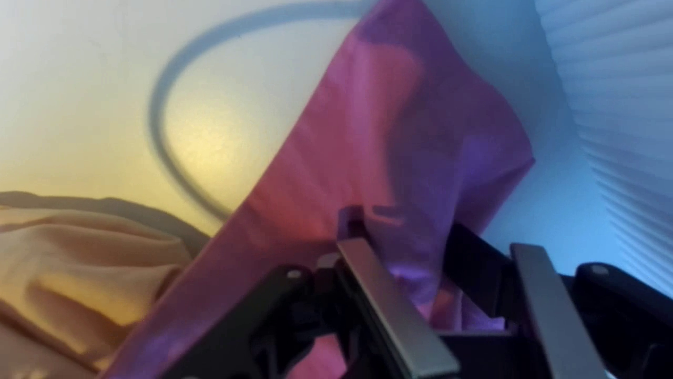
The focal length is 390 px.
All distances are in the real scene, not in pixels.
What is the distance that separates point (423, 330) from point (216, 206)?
11.5 cm

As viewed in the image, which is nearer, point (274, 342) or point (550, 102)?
point (274, 342)

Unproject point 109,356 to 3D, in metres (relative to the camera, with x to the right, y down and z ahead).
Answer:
(-0.078, 0.056, 0.132)

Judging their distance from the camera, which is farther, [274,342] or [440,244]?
[440,244]

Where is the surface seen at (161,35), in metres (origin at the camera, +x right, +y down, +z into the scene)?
(-0.070, -0.062, 0.153)

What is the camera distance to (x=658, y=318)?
9.8 cm

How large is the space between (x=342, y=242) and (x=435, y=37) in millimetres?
85

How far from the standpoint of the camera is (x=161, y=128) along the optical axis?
163 mm

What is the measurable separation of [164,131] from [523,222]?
6.30 inches

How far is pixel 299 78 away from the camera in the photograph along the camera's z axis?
0.156 m

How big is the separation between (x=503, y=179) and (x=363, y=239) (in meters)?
0.066

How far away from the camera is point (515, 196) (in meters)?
0.167

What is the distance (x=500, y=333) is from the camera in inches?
3.77

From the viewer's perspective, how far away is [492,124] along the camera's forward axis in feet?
0.495

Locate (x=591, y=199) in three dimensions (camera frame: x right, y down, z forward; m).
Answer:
(0.110, 0.003, 0.168)

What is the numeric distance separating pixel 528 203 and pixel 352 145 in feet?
0.270

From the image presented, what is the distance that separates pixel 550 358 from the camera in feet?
0.247

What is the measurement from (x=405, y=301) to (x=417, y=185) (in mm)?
51

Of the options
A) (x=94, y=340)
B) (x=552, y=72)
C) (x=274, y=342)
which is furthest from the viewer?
(x=552, y=72)

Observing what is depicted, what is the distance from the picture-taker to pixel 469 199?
158 millimetres

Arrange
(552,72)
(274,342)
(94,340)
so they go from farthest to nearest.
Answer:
(552,72) → (94,340) → (274,342)

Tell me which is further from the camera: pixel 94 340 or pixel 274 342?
pixel 94 340

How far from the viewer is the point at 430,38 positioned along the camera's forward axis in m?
0.146
